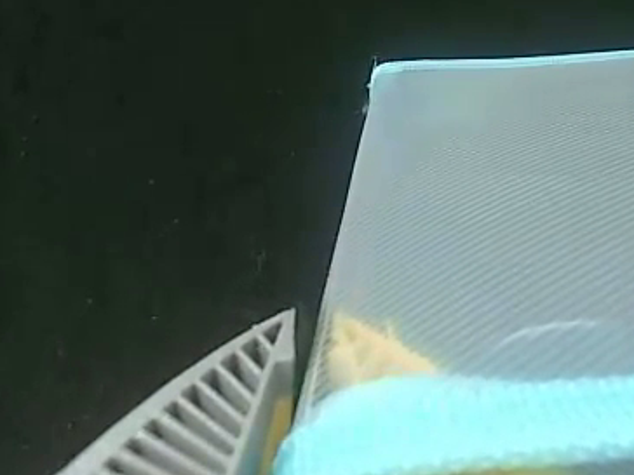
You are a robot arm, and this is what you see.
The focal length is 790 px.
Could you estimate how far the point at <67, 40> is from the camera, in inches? about 16.8 in
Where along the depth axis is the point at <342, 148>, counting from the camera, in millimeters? about 389 mm
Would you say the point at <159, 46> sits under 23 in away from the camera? yes
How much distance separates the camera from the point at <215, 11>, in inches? about 16.5 in
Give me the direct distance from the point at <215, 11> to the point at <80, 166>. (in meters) about 0.106 m
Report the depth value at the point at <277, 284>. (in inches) about 14.7 in
